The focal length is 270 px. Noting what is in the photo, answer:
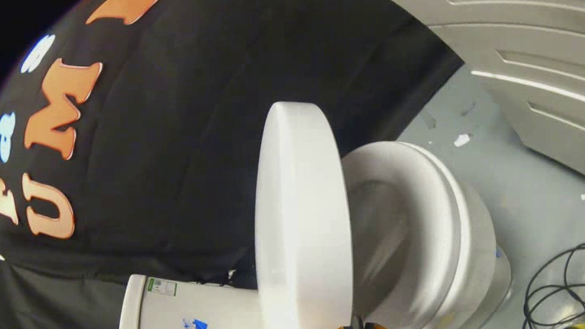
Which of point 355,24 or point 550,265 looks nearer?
point 550,265

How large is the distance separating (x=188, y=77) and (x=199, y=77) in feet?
0.121

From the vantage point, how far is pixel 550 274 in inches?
13.02

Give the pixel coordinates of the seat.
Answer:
(436,230)

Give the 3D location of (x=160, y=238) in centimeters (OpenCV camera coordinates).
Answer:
(-62.5, 33.5, 108.0)

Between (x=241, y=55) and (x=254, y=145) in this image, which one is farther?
(x=254, y=145)

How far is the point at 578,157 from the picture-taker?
0.950 ft

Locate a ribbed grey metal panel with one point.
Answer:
[562,67]

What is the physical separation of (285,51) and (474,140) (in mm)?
686

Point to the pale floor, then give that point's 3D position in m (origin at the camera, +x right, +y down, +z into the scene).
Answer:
(547, 206), at (0.599, 0.073, 0.419)

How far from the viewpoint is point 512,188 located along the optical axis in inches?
20.51

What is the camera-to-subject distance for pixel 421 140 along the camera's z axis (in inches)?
34.74

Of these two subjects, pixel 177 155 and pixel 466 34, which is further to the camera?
pixel 177 155

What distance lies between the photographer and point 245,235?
1.216 meters

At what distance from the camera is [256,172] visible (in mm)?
1052

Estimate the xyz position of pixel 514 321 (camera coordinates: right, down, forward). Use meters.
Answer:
(0.496, 0.389, 0.344)

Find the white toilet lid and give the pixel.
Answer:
[300,230]

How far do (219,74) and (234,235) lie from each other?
31.61 inches

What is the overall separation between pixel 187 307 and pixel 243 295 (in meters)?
0.140

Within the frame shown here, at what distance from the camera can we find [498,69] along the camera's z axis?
0.926 feet

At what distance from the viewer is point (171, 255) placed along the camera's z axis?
3.772ft
